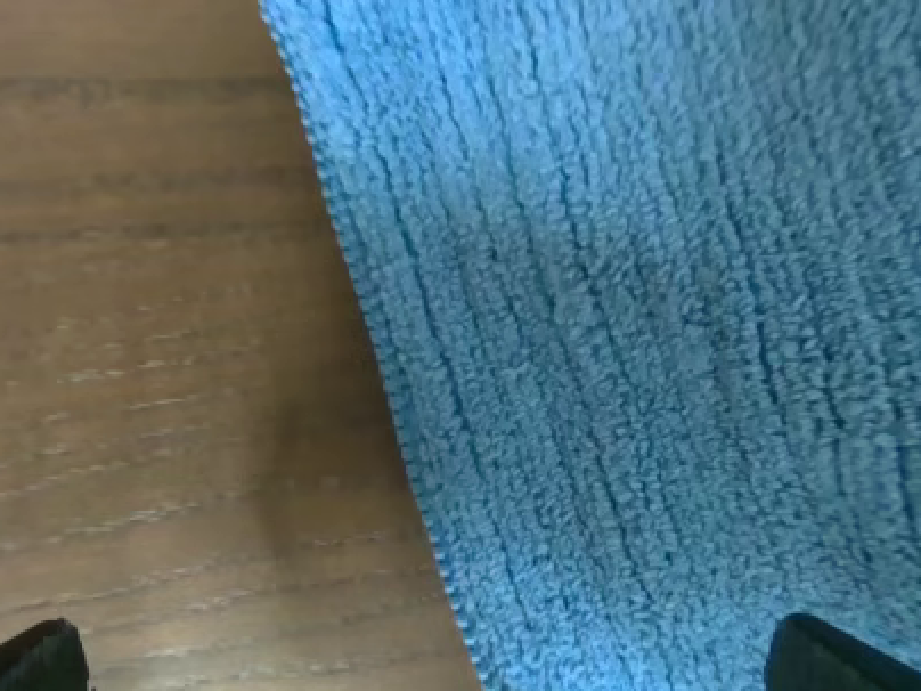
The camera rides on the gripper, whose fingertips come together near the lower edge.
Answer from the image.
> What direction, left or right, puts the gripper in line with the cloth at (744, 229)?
right
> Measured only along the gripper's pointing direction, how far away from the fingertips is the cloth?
5.8cm
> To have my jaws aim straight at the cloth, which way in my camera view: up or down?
up
